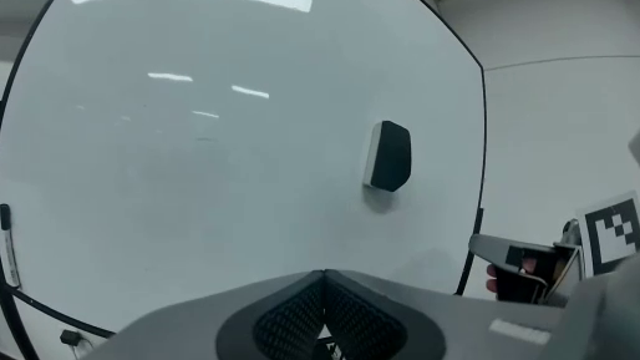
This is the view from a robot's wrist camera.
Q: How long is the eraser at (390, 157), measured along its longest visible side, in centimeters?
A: Approx. 11.7 centimeters.
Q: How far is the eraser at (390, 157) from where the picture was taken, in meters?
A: Approx. 0.303 meters.
